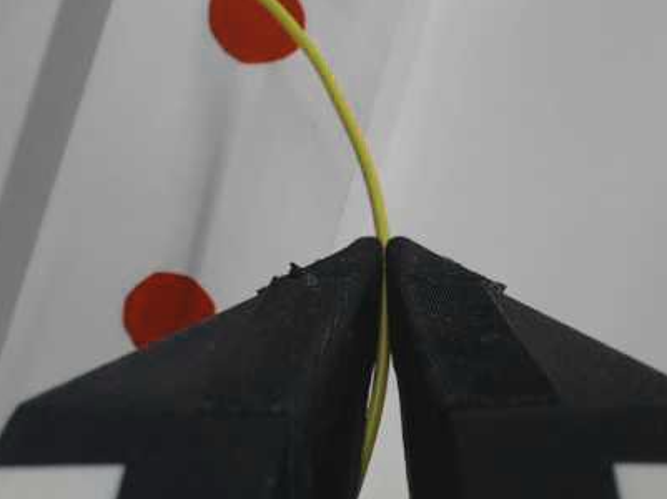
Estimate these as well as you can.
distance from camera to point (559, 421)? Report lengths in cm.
Around 7.6 centimetres.
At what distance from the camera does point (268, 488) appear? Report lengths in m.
Around 0.069 metres.
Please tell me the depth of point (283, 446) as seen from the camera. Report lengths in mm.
Around 72 millimetres.
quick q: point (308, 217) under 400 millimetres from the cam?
Yes.
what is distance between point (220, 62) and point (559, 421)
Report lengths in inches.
Around 5.1 inches.
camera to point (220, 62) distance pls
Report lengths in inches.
Around 7.5 inches.
